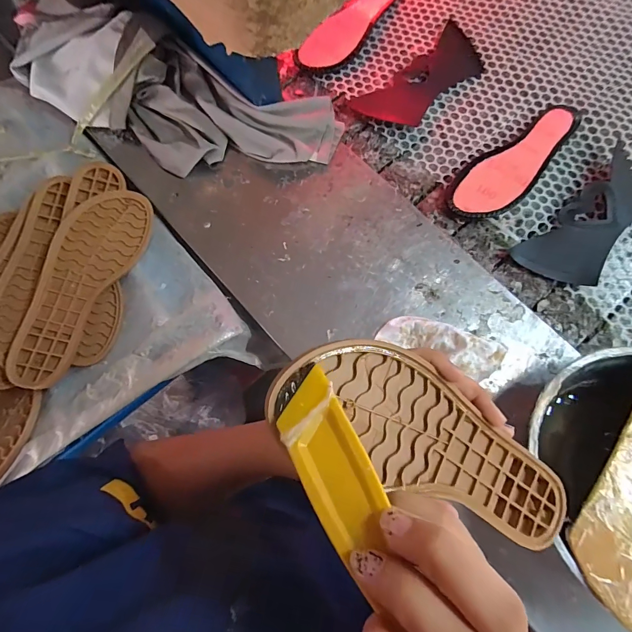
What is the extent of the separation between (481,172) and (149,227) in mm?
423

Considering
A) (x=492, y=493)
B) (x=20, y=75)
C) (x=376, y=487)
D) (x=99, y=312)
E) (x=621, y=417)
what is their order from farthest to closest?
(x=20, y=75) → (x=99, y=312) → (x=621, y=417) → (x=492, y=493) → (x=376, y=487)

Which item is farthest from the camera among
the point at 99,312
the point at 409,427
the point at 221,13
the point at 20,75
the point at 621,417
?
the point at 20,75

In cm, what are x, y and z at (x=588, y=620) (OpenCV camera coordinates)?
(24.1, 27.0, 31.7)

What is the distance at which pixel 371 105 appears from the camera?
509mm

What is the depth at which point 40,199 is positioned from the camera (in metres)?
0.426

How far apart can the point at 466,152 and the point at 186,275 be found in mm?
400

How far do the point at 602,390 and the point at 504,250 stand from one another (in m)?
0.191

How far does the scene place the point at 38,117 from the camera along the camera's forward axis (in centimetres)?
48.1

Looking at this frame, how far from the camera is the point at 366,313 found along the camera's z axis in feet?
1.333

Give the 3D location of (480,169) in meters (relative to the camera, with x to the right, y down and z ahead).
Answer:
(0.212, -0.189, 0.463)

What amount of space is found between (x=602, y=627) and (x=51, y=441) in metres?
0.540

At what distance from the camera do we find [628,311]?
425 mm

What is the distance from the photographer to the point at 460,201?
0.456 meters

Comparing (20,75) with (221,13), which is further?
(20,75)

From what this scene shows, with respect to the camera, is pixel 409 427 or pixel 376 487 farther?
pixel 409 427

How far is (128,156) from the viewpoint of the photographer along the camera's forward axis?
470 mm

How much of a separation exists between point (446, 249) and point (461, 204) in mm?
77

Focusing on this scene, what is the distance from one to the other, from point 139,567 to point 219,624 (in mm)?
53

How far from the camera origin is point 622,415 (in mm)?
315

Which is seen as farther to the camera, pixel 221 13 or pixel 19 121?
pixel 19 121

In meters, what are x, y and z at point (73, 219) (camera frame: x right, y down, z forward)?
(-0.280, -0.111, 0.414)

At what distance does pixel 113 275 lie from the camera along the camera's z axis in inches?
16.19
